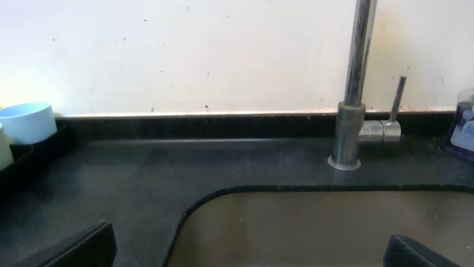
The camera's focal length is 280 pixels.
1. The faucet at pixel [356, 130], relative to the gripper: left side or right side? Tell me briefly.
For the faucet at pixel [356, 130], it's right.
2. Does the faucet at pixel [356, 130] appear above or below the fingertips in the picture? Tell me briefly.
In the picture, the faucet at pixel [356, 130] is above the fingertips.
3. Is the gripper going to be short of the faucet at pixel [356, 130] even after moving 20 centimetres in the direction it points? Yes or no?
yes
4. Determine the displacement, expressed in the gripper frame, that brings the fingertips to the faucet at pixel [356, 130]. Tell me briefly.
Shift 14.0 centimetres right, 8.8 centimetres down and 27.4 centimetres forward.
